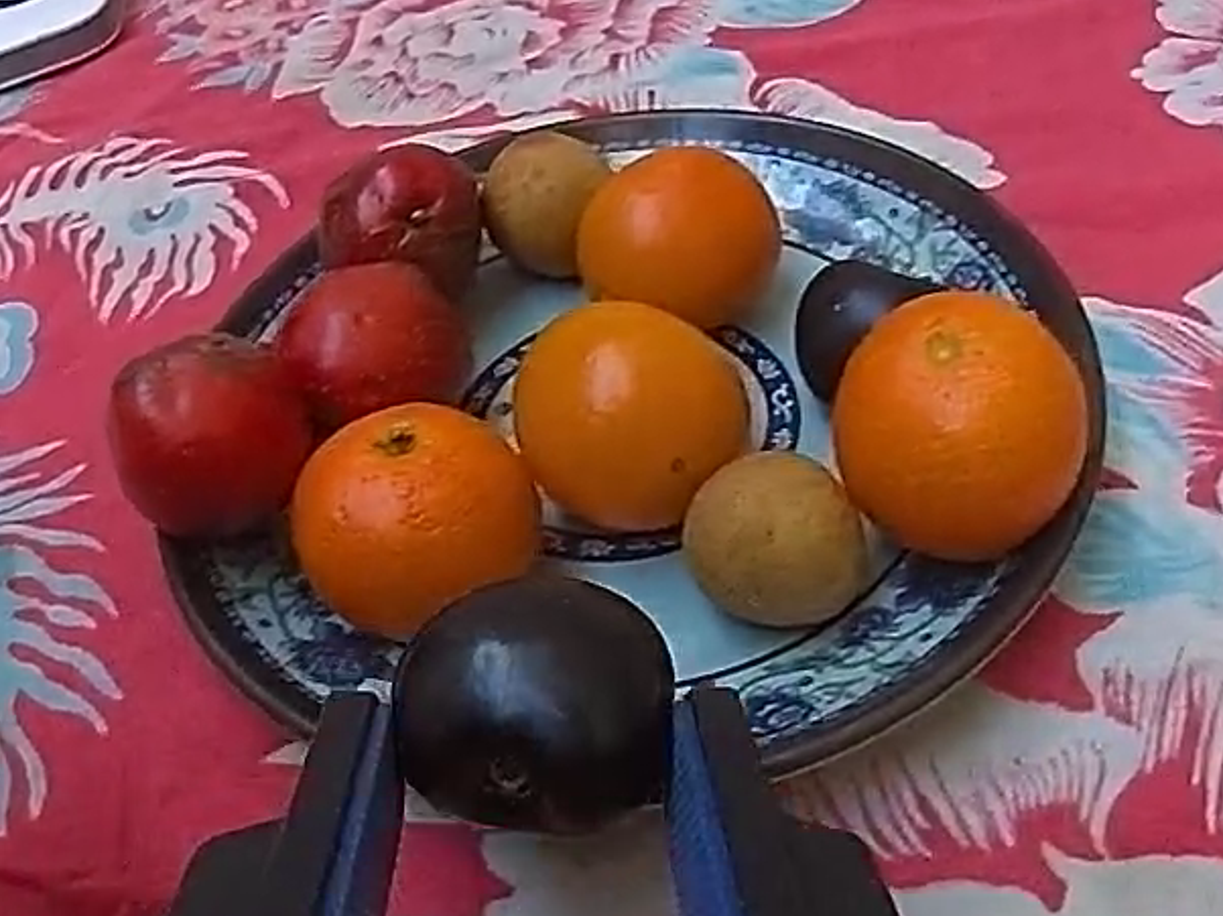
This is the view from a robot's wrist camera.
[INFO] width of the orange @ (x=959, y=421): 3.3cm
[INFO] the blue-patterned plate z-depth: 15.8cm
[INFO] estimated depth of the orange @ (x=959, y=421): 14.8cm
